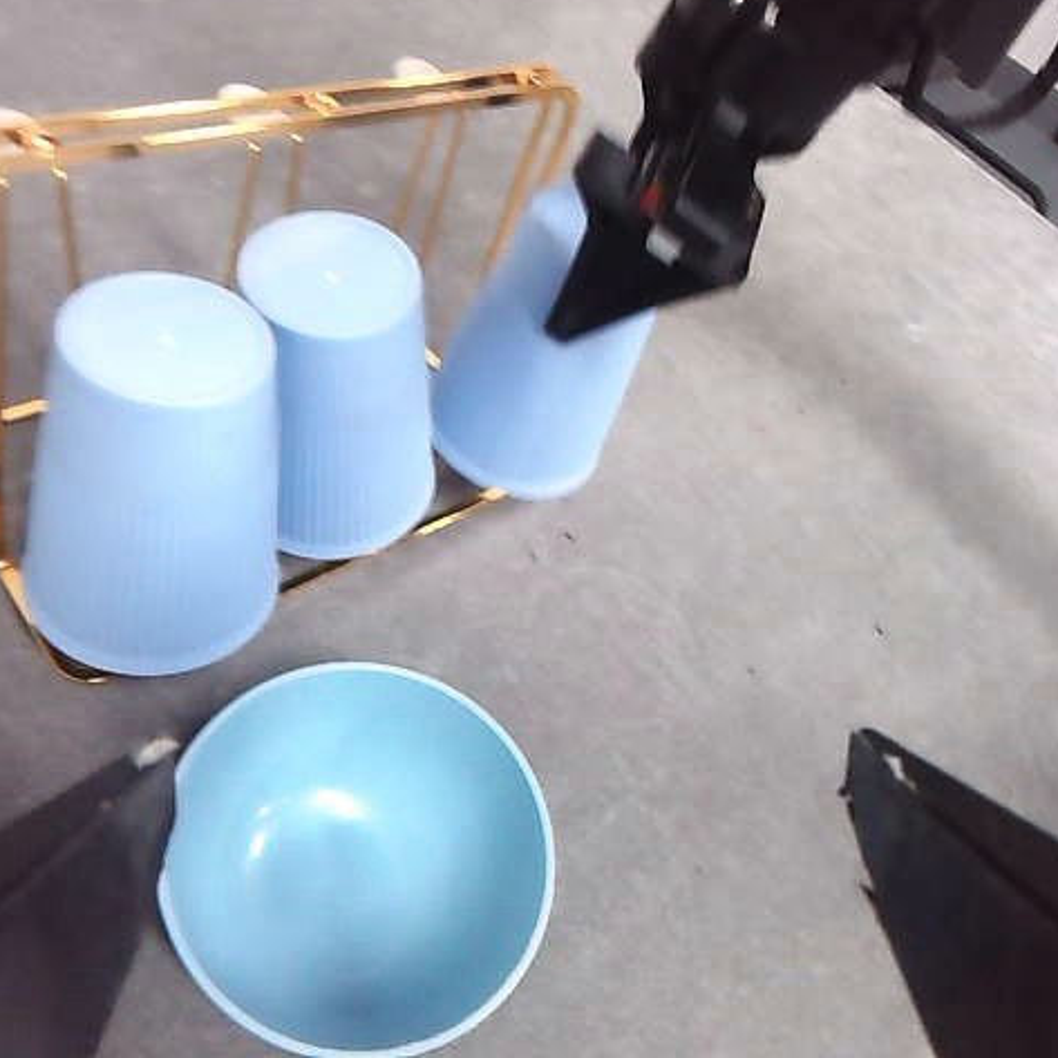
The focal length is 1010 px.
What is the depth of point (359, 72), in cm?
68.0
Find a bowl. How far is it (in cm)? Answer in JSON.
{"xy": [359, 877], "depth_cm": 34.7}
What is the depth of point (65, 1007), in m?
0.098
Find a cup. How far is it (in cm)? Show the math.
Pixel: (150, 549)
Opposite edges: (150, 271), (150, 674)
Size in the image = 674 - 271 = 403 px
Physical size: about 12.7 cm
Distance = focal length * physical size / size in the image = 1010 * 12.7 / 403 = 31.8 cm
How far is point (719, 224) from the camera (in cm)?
31.8
